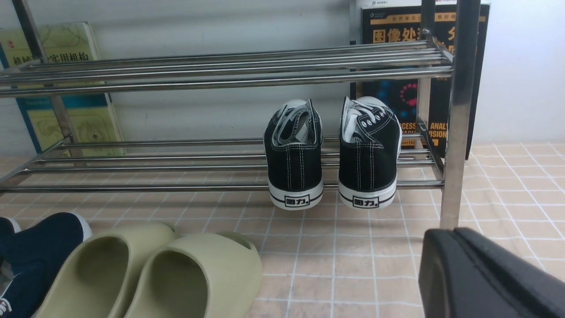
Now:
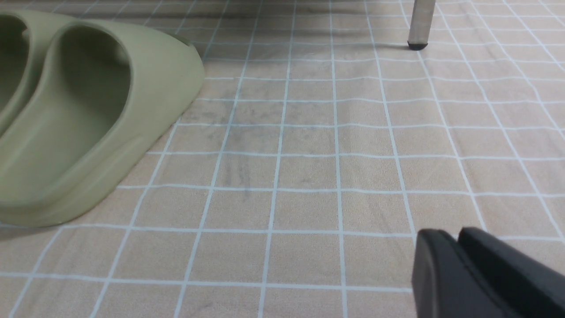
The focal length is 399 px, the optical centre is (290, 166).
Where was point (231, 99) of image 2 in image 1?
[285, 299]
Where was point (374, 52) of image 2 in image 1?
[409, 247]
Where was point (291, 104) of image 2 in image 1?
[337, 306]
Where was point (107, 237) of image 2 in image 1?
out of view
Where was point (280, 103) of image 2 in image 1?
[328, 305]
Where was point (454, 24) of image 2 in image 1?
[481, 214]
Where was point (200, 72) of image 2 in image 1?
[259, 272]
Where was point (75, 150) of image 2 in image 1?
out of view
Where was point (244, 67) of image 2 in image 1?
[295, 262]
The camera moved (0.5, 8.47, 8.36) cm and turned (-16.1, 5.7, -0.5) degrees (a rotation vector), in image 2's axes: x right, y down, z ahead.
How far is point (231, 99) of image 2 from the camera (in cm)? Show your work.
Match in image 1: (285, 299)
Lens distortion: small
With the camera's turn undone = (285, 299) rotated by (16.1, -5.7, 0.5) degrees = (245, 182)
Parallax in y = 182 - 99 = 83 px
Pixels from centre = 182 - 166 = 16 px
Depth = (focal length * move down - pixels from centre * move ahead) / parallax = (399 * 8.47 - 16 * 8.36) / 83 = (3379.53 - 133.76) / 83 = 3245.77 / 83 = 39.1 cm
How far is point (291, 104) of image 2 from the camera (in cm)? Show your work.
Match in image 1: (337, 306)
Lens distortion: small
With the camera's turn undone = (337, 306) rotated by (16.1, -5.7, 0.5) degrees = (295, 188)
Parallax in y = 188 - 104 = 84 px
Pixels from centre = 188 - 166 = 22 px
Depth = (focal length * move down - pixels from centre * move ahead) / parallax = (399 * 8.47 - 22 * 8.36) / 84 = (3379.53 - 183.92) / 84 = 3195.61 / 84 = 38.0 cm
